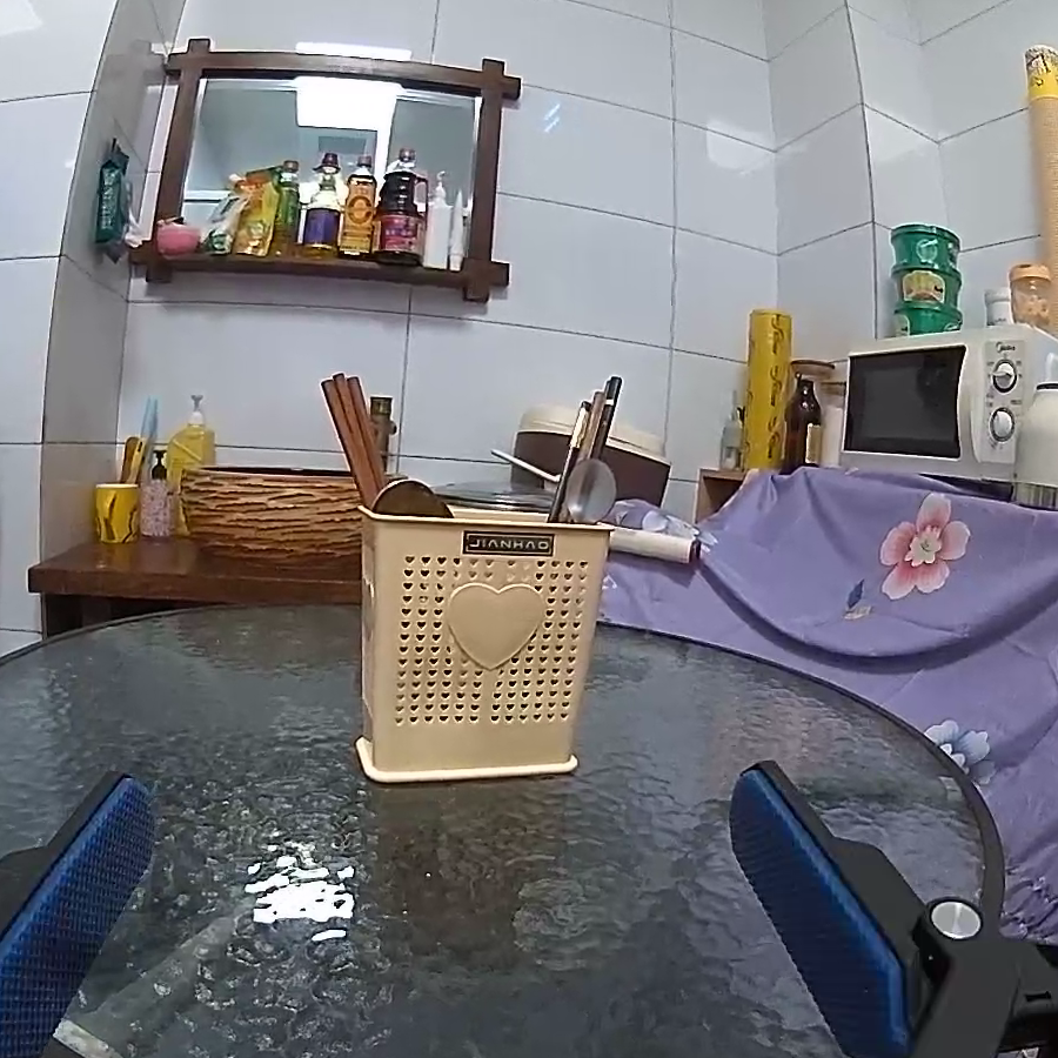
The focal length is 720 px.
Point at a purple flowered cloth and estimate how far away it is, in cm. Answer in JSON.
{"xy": [1029, 636], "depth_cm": 65.0}
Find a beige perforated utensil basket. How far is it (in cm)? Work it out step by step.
Pixel: (474, 609)
Opposite edges: (362, 647), (590, 654)
Size in pixels = sqrt((590 - 362)^2 + (654 - 647)^2) = 228 px
True size ≈ 13.6 cm
Distance from the camera = focal length * true size / size in pixels = 720 * 13.6 / 228 = 42.9 cm
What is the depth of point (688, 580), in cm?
104.7
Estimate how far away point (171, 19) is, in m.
1.170
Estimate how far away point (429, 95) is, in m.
1.364
